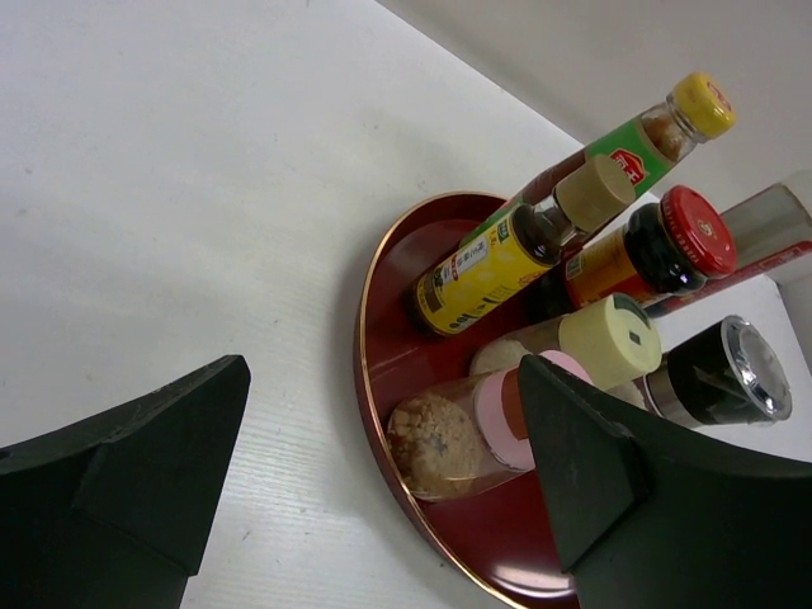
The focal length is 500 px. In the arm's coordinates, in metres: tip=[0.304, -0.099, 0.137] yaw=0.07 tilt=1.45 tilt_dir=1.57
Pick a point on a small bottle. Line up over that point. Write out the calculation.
Small bottle: at (503, 260)
Spot straight below the gripper: (247, 458)
Gap right in the picture ≈ 0.090 m
Gap up in the picture ≈ 0.096 m
Picture right, in the arm's axes = (cos(yaw), sin(yaw)) = (cos(0.07), sin(0.07)) = (0.998, 0.070)
Picture up, in the arm's axes = (-sin(yaw), cos(yaw)) = (-0.070, 0.998)
Move = gap right × picture right + gap up × picture up = 0.090 × (0.998, 0.070) + 0.096 × (-0.070, 0.998) = (0.083, 0.102) m
Goal = tip + move = (0.304, -0.099) + (0.083, 0.102) = (0.387, 0.003) m
Distance to move = √(0.083² + 0.102²) = 0.132 m
Lined up to begin with (within 0.02 m)? 0.132 ≥ 0.02, so no
